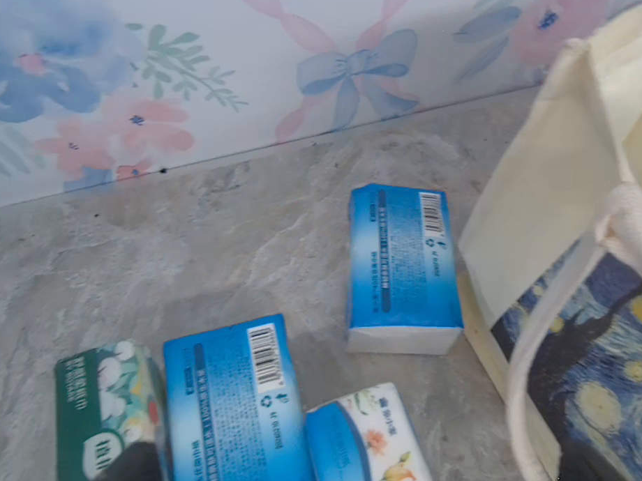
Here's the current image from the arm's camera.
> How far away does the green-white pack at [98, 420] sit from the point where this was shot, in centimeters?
31.9 cm.
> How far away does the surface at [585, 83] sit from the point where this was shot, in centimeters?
20.6 cm.
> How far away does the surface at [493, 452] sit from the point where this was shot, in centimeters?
39.0 cm.
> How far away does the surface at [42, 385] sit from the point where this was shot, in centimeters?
41.9 cm.
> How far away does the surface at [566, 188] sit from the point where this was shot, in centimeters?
23.7 cm.
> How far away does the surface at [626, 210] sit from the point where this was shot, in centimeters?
17.9 cm.
